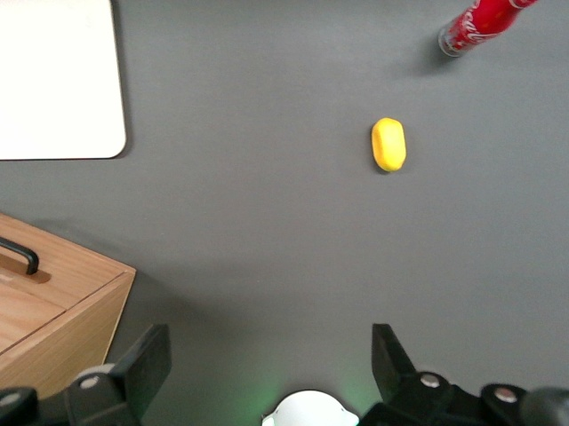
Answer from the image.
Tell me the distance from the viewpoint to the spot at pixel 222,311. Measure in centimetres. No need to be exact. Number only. 62
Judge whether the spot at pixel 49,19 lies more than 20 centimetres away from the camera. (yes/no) yes
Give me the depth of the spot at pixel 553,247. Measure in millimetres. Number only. 583
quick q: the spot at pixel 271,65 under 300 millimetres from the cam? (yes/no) no
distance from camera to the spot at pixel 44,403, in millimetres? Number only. 98
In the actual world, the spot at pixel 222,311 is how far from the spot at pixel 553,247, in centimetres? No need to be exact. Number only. 59
